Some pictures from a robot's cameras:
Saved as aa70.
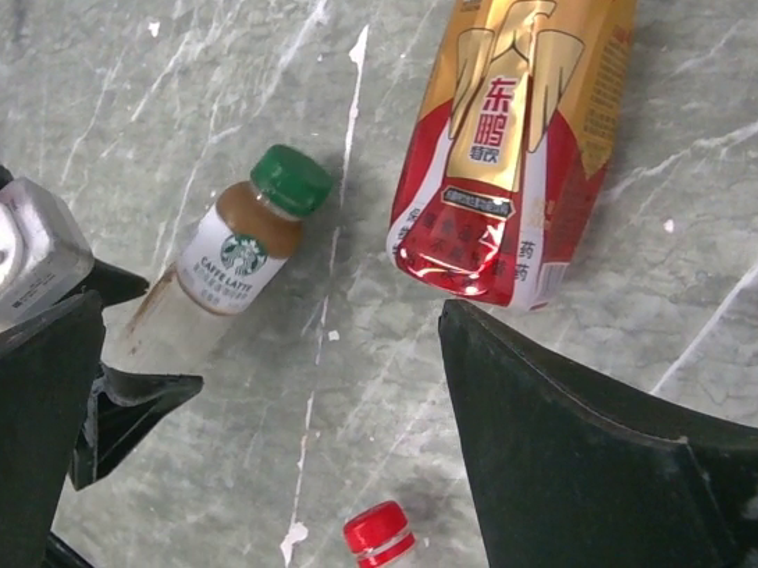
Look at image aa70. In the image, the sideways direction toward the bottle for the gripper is right.
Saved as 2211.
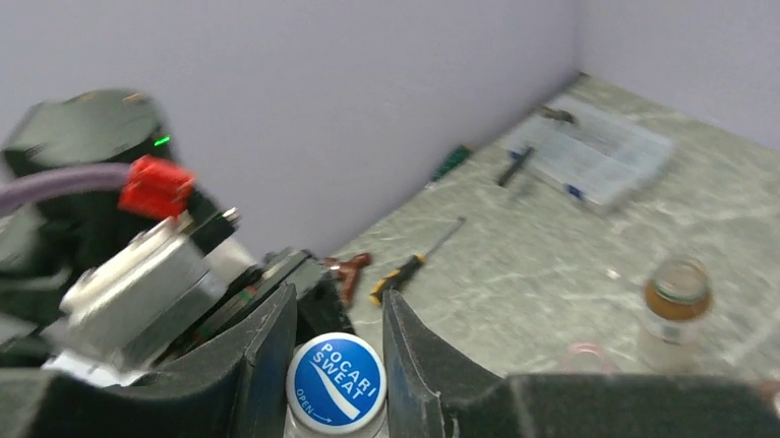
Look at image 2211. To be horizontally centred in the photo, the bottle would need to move left.
